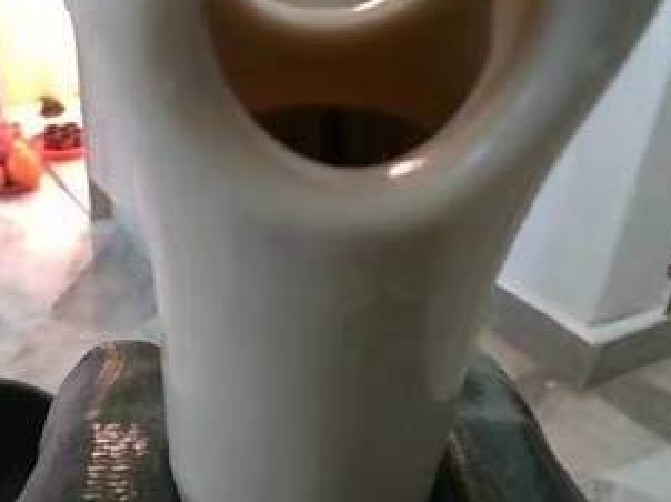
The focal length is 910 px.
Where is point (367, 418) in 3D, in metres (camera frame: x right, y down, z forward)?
(0.002, 0.011, 0.060)

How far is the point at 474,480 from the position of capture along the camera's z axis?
0.224ft

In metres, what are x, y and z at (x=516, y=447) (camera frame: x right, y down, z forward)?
(0.014, 0.015, 0.072)

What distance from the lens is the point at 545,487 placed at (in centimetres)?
6.8

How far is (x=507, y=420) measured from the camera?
77 mm

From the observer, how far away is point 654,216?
50.28 inches

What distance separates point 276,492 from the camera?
6.2cm

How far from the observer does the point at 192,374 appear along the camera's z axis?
2.35 inches

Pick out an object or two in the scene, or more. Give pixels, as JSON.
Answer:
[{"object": "broom handle", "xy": [321, 356]}]

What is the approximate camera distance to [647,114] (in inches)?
46.87

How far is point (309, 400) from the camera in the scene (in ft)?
0.189
